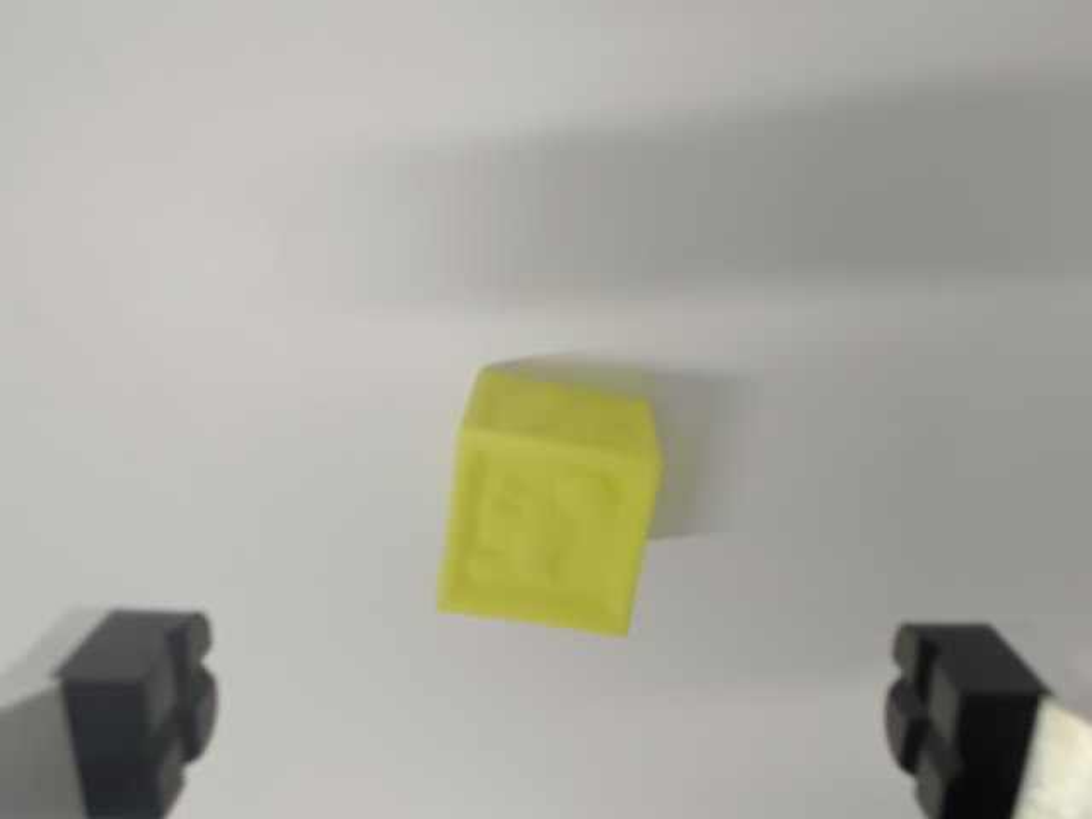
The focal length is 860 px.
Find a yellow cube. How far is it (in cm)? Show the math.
Location: (558, 459)
Edges: (454, 488), (650, 515)
Span in pixels = sqrt((650 - 454)**2 + (515 - 488)**2) = 198 px
True span ~ 5.2 cm
Distance from the camera = focal length * true span / span in pixels = 860 * 5.2 / 198 = 22.6 cm
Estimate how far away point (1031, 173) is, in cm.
25.2
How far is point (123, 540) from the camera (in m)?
0.293
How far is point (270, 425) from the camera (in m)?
0.279
